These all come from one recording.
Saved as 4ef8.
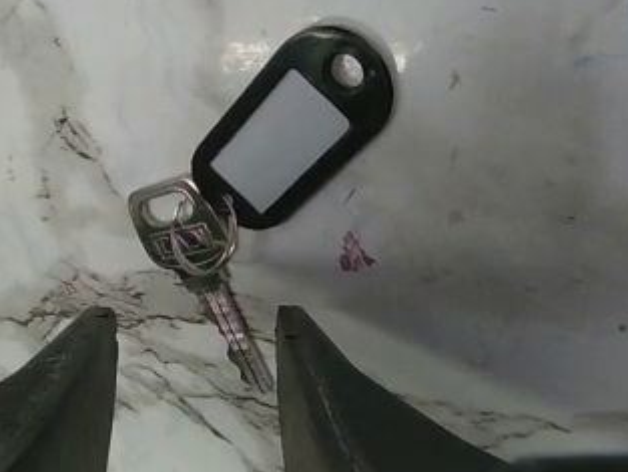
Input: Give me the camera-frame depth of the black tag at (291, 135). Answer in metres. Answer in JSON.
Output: {"result_m": 0.142}
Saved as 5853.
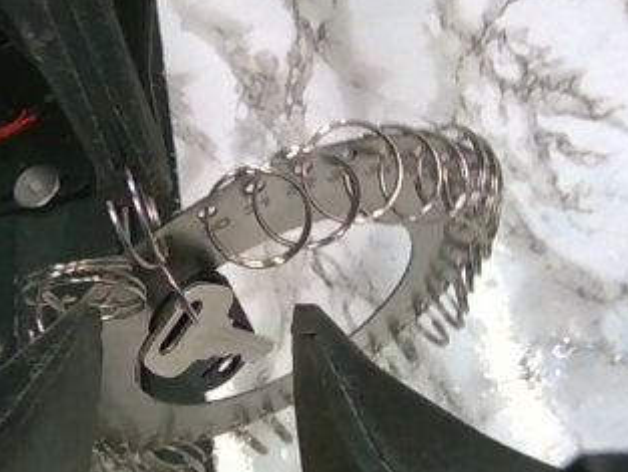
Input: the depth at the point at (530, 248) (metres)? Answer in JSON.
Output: {"result_m": 0.388}
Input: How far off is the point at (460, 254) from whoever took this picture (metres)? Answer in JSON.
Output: {"result_m": 0.202}
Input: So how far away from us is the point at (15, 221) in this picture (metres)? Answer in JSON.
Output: {"result_m": 0.452}
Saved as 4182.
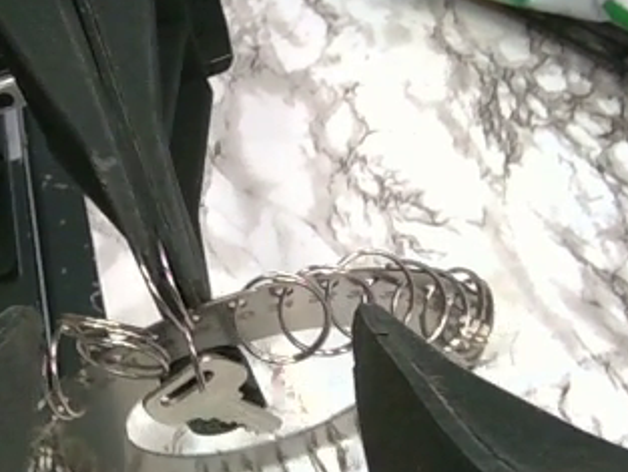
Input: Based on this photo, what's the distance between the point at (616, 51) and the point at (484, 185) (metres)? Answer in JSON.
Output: {"result_m": 0.172}
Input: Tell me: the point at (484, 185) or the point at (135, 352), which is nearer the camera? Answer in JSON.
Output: {"result": "point at (135, 352)"}
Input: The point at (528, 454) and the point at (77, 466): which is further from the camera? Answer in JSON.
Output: {"result": "point at (77, 466)"}
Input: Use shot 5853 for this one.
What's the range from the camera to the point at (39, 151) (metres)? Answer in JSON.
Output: {"result_m": 0.469}
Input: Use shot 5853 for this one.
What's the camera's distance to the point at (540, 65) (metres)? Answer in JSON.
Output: {"result_m": 0.439}
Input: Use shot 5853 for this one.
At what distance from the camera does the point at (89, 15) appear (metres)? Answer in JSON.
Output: {"result_m": 0.136}
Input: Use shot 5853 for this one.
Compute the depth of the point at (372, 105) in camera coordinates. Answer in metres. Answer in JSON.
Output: {"result_m": 0.447}
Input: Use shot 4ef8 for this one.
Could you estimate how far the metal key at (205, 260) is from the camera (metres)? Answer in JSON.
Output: {"result_m": 0.167}
